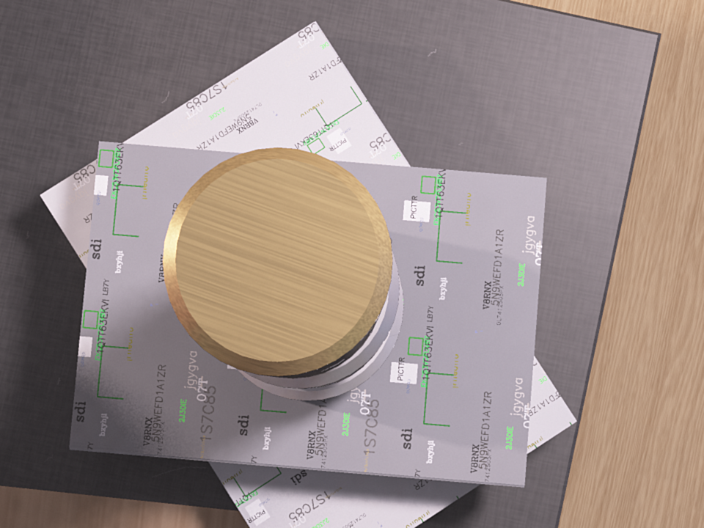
The additional distance from the camera to pixel (661, 400), beyond the can at pixel (278, 262), is 100.7 centimeters.
The additional distance from the camera to pixel (338, 103), beyond pixel (317, 293), is 30.3 centimeters.
The additional distance from the camera to pixel (656, 515), beyond the book at pixel (377, 427), is 73.6 centimeters.
From the viewpoint of this photo, pixel (614, 371) is 142.9 centimeters away.
The camera depth at pixel (182, 457) is 68.2 centimeters.
